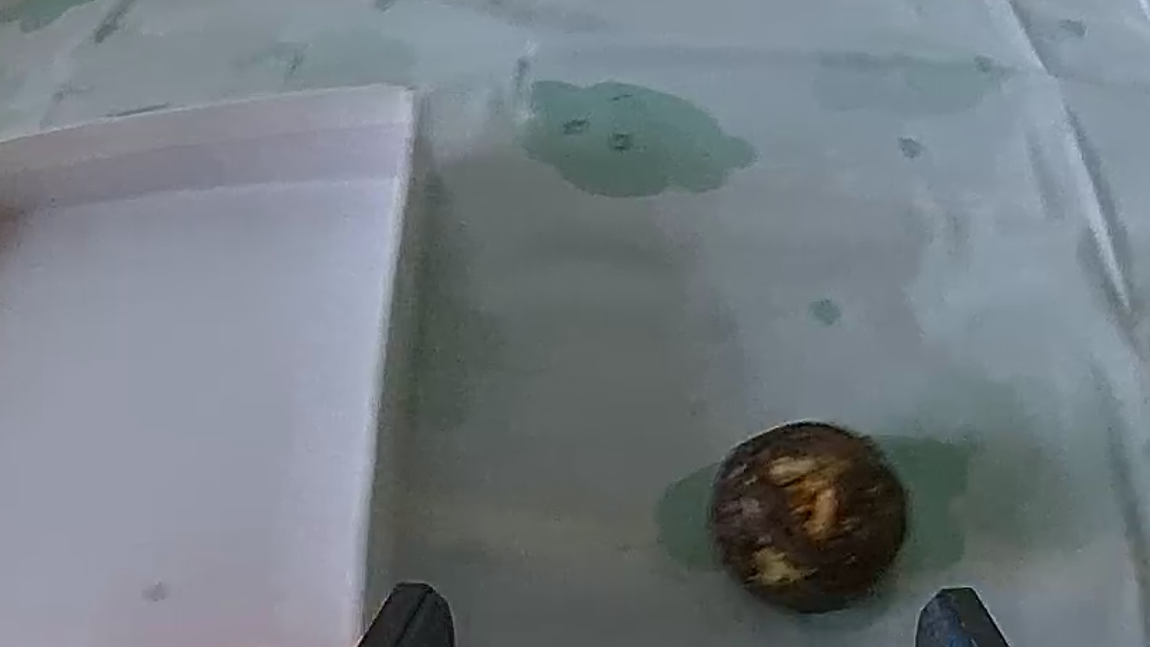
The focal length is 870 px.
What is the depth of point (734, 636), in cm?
17.1
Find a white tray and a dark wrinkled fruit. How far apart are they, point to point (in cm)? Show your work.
White tray: pixel (75, 399), depth ≈ 18.6 cm
Dark wrinkled fruit: pixel (805, 508), depth ≈ 16.2 cm
Gap in the image plane ≈ 18.0 cm
Depth gap = 18.6 − 16.2 = 2.4 cm
Straight-line distance = √(gap in the image plane² + depth gap²) = √(18.0² + 2.4²) = 18.2 cm
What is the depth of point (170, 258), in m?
0.209
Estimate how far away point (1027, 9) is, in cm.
28.7
